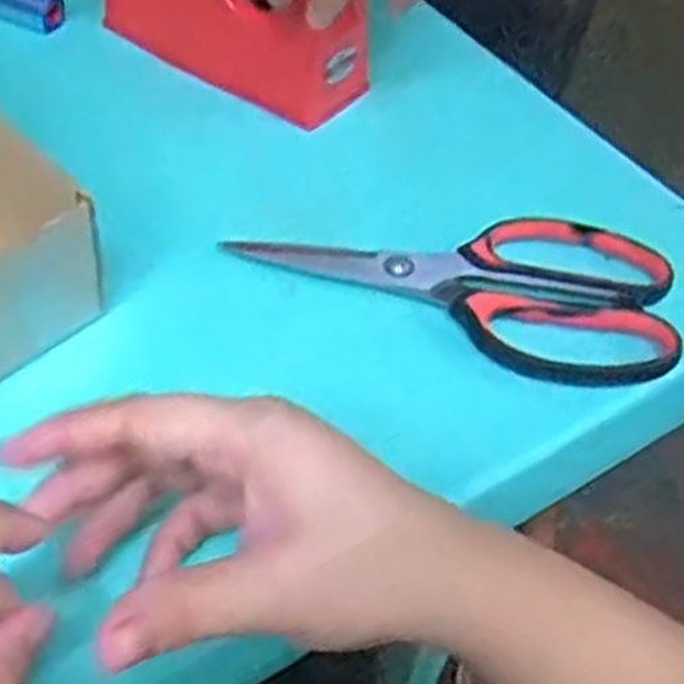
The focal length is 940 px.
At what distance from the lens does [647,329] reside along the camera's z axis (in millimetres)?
428

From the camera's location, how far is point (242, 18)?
506mm

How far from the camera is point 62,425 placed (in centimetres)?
28.8

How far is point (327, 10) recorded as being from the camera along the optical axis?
1.466 feet

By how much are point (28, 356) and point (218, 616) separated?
17.3cm

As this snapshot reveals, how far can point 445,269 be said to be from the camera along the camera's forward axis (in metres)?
0.444

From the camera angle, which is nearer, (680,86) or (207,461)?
(207,461)

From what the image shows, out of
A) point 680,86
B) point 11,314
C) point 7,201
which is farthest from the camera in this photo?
point 680,86

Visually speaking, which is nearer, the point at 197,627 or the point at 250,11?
the point at 197,627

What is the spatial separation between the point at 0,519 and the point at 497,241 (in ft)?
0.935

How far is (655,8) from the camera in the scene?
0.750 meters

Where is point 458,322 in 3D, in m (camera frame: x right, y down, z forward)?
(0.053, -0.009, 0.432)

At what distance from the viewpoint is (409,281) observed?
1.443ft

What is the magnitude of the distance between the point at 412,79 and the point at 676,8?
30.0 cm

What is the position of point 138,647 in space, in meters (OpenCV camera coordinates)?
(-0.053, 0.079, 0.247)

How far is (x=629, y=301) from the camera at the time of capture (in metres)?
0.441

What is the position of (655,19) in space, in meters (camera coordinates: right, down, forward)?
(0.251, -0.259, 0.757)

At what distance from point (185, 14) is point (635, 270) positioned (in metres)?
0.282

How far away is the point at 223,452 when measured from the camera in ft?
0.930

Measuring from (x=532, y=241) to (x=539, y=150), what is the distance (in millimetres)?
88

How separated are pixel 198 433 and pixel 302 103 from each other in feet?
0.923

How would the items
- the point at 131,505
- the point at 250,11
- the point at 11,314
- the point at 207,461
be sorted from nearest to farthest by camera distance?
the point at 207,461 → the point at 131,505 → the point at 11,314 → the point at 250,11

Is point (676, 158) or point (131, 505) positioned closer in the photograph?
point (131, 505)
